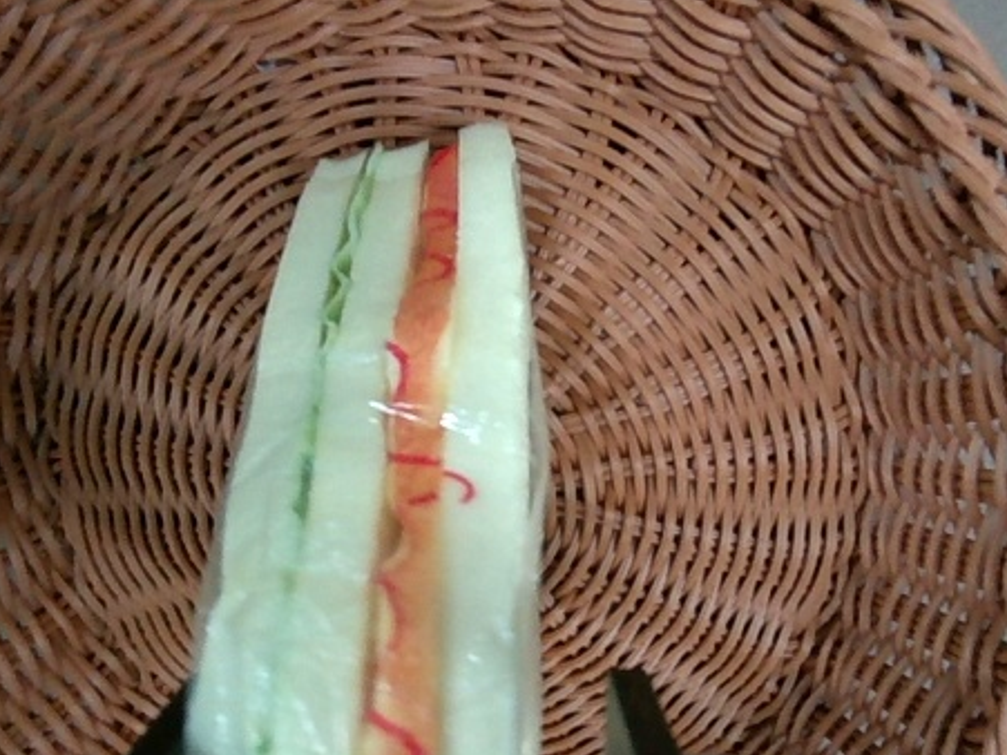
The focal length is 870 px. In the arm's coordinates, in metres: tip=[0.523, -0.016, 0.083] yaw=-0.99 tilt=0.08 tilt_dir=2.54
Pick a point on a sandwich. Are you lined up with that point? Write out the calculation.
Sandwich: pixel (385, 566)
Going straight down, the gripper lands at: (471, 695)
Offset right in the image ≈ -0.009 m
Offset up in the image ≈ 0.034 m
Image right, in the arm's axes = (cos(yaw), sin(yaw)) = (cos(-0.99), sin(-0.99)) = (0.549, -0.836)
Image up, in the arm's axes = (-sin(yaw), cos(yaw)) = (0.836, 0.549)
Move = offset right · image right + offset up · image up = -0.009 · (0.549, -0.836) + 0.034 · (0.836, 0.549) = (0.023, 0.026) m
Goal = tip + move = (0.523, -0.016) + (0.023, 0.026) = (0.546, 0.010) m
Distance to move = √(0.023² + 0.026²) = 0.035 m
Lined up (within 0.02 m)? 0.035 ≥ 0.02, so no
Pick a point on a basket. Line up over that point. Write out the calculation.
Basket: pixel (862, 318)
Going straight down, the gripper lands at: (471, 695)
Offset right in the image ≈ 0.087 m
Offset up in the image ≈ 0.065 m
Image right, in the arm's axes = (cos(yaw), sin(yaw)) = (cos(-0.99), sin(-0.99)) = (0.549, -0.836)
Image up, in the arm's axes = (-sin(yaw), cos(yaw)) = (0.836, 0.549)
Move = offset right · image right + offset up · image up = 0.087 · (0.549, -0.836) + 0.065 · (0.836, 0.549) = (0.102, -0.037) m
Goal = tip + move = (0.523, -0.016) + (0.102, -0.037) = (0.625, -0.053) m
Distance to move = √(0.102² + (-0.037)²) = 0.109 m
Lined up before the move (within 0.02 m)? 0.109 ≥ 0.02, so no
